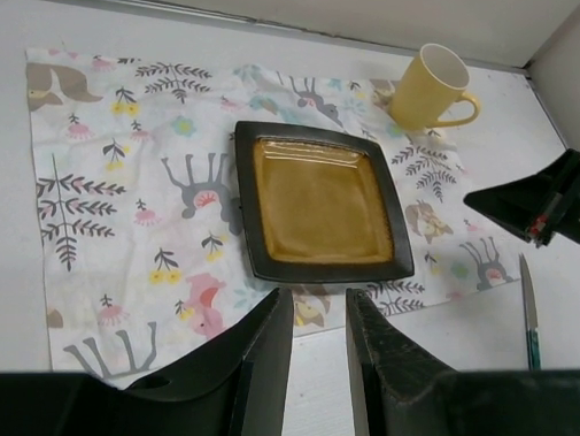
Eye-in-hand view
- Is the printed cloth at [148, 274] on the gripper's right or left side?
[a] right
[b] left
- b
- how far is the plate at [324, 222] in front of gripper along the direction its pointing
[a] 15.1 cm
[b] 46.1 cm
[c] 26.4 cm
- c
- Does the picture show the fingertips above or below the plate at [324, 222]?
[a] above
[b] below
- b
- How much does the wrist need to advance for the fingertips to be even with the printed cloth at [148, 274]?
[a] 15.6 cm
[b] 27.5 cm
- a
